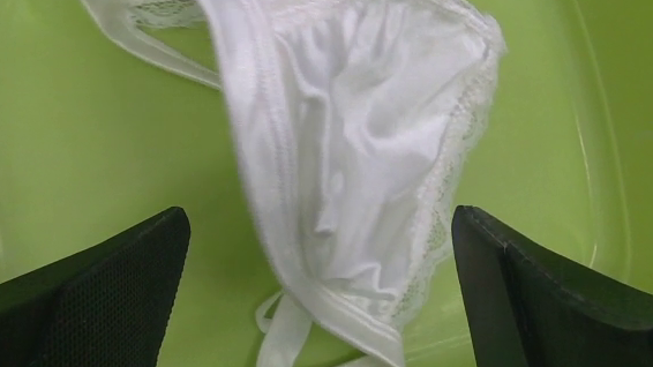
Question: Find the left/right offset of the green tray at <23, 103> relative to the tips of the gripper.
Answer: left 12.7 centimeters

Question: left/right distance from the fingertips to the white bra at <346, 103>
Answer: right 0.9 centimeters

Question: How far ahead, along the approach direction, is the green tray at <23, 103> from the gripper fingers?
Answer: 7.1 centimeters

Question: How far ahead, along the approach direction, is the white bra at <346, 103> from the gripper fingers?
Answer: 5.3 centimeters

